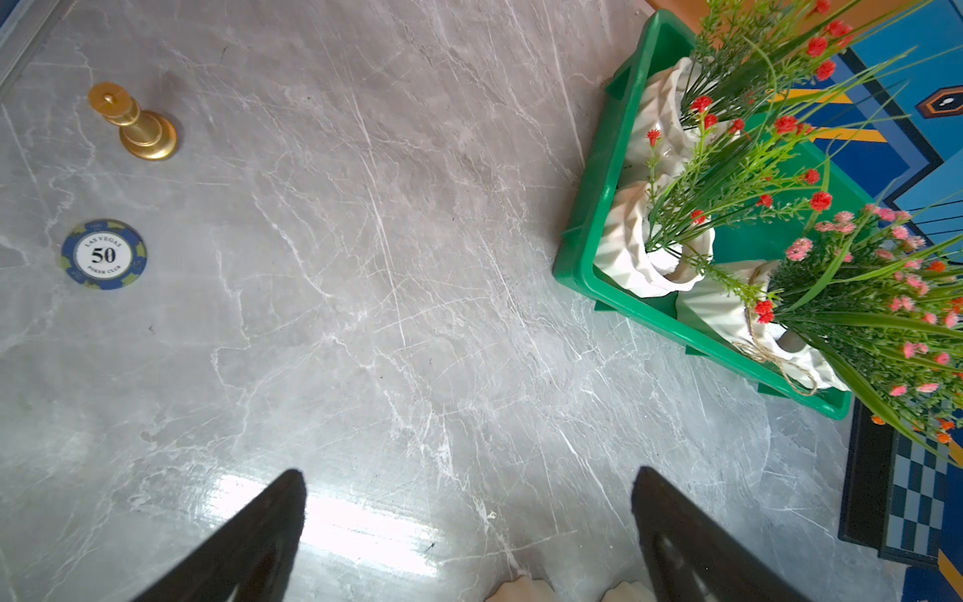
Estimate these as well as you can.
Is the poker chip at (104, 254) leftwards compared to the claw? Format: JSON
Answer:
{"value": true}
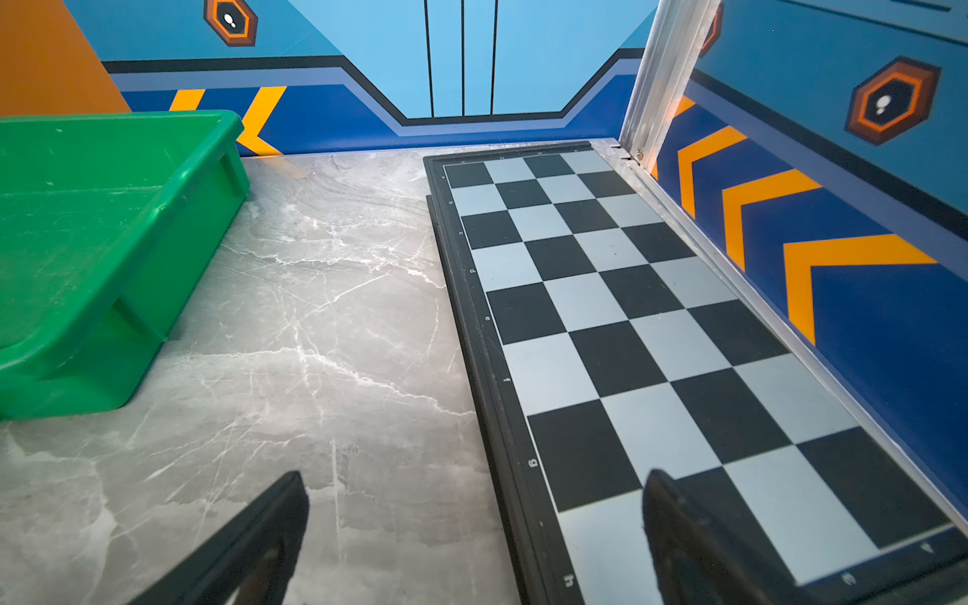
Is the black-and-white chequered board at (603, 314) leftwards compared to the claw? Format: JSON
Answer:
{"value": false}
